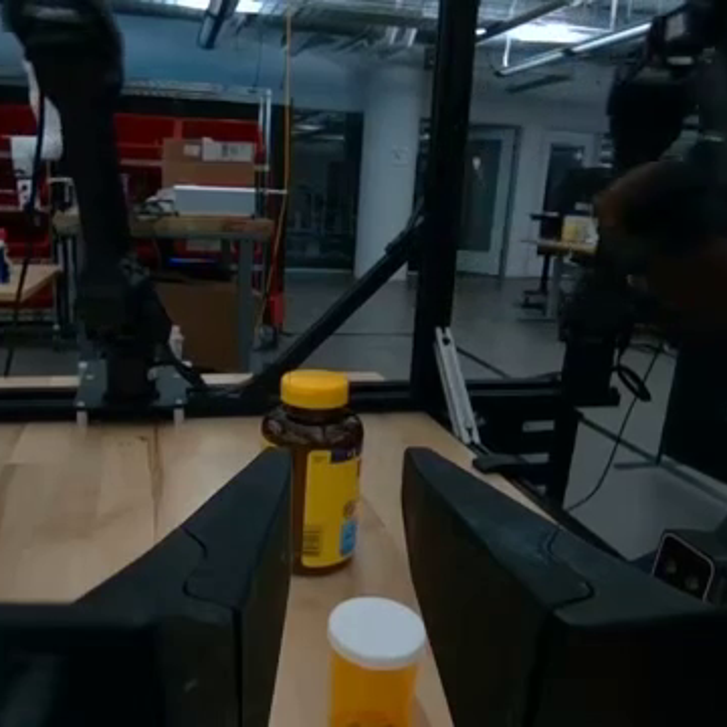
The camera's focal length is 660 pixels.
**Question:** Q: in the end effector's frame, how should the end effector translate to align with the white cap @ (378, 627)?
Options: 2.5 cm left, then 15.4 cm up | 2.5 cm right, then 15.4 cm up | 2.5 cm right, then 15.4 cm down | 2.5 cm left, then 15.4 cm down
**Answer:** 2.5 cm right, then 15.4 cm down

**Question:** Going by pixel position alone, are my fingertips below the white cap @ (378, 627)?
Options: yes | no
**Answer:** no

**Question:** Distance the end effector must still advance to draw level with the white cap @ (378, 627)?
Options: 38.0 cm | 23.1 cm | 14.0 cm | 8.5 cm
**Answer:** 14.0 cm

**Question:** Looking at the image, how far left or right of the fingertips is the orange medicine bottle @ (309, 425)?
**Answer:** 0.5 cm left

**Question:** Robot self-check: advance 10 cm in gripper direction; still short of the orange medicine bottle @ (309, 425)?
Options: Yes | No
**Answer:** Yes

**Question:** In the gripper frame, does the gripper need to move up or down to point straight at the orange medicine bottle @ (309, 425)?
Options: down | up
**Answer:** down

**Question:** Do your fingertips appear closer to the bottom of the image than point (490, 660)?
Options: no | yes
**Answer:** no

